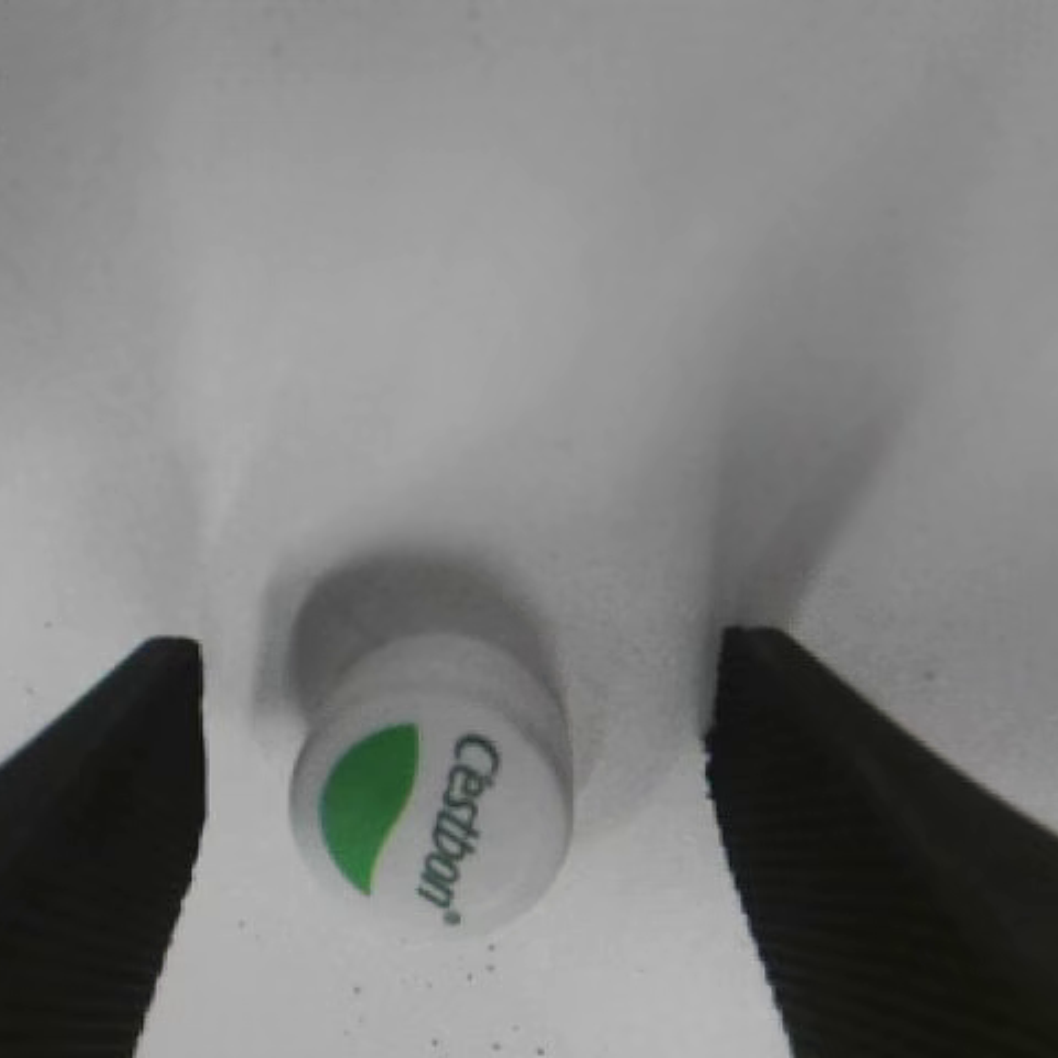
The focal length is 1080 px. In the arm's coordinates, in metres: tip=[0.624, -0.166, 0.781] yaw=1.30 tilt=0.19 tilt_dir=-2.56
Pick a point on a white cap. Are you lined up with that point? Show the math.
White cap: pixel (430, 787)
Spot straight below the gripper: (462, 715)
Gap right in the image ≈ -0.002 m
Gap up in the image ≈ -0.003 m
Image right, in the arm's axes = (cos(yaw), sin(yaw)) = (cos(1.30), sin(1.30)) = (0.267, 0.964)
Image up, in the arm's axes = (-sin(yaw), cos(yaw)) = (-0.964, 0.267)
Move = gap right × image right + gap up × image up = -0.002 × (0.267, 0.964) + (-0.003) × (-0.964, 0.267) = (0.002, -0.003) m
Goal = tip + move = (0.624, -0.166) + (0.002, -0.003) = (0.626, -0.169) m
Length of the move = √(0.002² + (-0.003)²) = 0.004 m
Lined up (within 0.02 m)? 0.004 < 0.02, so yes
